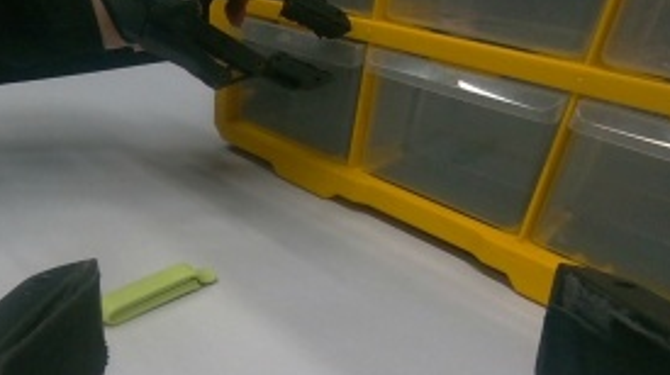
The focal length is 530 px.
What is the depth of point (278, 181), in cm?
39.9
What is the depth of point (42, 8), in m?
0.307
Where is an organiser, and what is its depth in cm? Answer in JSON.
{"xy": [532, 152], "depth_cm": 27.4}
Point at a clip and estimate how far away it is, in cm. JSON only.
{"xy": [152, 290], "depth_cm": 26.1}
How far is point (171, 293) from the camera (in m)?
0.269
